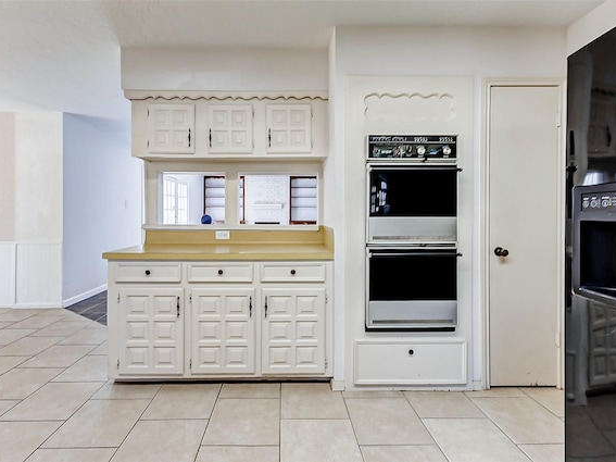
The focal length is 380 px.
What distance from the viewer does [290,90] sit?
2.85 meters

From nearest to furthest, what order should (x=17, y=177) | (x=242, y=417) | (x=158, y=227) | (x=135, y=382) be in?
(x=242, y=417)
(x=135, y=382)
(x=158, y=227)
(x=17, y=177)

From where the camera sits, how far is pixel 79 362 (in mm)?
2905

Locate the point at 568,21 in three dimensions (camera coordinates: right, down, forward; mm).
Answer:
(1636, -1315, 2365)

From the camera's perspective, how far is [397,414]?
2149 mm

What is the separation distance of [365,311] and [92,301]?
13.3ft

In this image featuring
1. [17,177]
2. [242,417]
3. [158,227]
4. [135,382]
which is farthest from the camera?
[17,177]

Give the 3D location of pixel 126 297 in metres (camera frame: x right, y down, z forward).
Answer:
(-1.20, 0.44, 2.49)

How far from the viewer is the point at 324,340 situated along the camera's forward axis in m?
2.48

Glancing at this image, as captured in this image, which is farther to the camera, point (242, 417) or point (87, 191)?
point (87, 191)

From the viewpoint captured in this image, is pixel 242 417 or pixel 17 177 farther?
pixel 17 177

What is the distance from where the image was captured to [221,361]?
251cm

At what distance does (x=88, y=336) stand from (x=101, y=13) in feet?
8.96

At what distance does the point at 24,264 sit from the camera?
14.8ft

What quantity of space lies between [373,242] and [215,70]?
175 cm

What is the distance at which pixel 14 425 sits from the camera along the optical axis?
2.02 metres

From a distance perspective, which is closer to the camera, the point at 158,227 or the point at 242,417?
the point at 242,417

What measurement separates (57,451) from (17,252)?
362 centimetres

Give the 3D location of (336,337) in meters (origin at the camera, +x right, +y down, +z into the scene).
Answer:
(0.19, 0.70, 2.47)

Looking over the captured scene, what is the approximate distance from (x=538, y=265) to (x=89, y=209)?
5.20 m

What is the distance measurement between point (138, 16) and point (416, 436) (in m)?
2.91

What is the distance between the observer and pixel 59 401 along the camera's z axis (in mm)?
2280

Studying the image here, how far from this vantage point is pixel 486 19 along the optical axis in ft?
7.70
